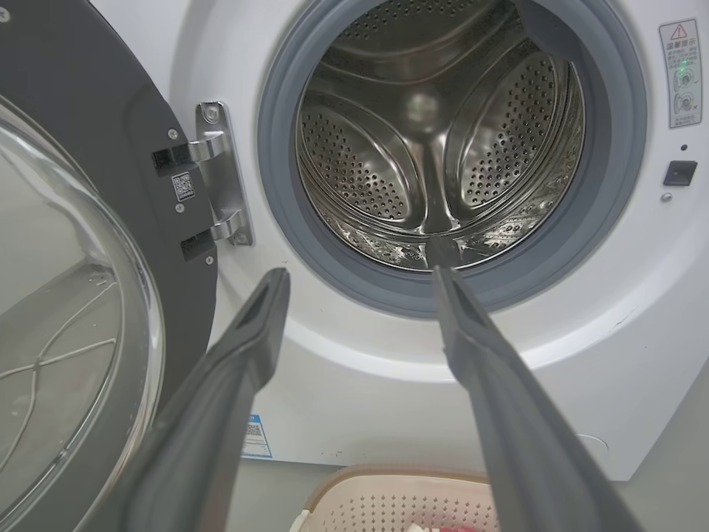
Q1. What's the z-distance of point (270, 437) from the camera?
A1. 0.551 m.

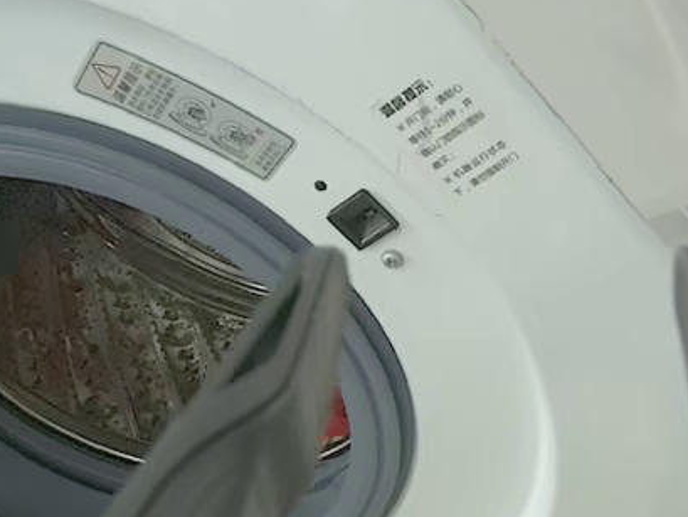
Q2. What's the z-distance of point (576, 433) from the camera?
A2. 0.374 m.

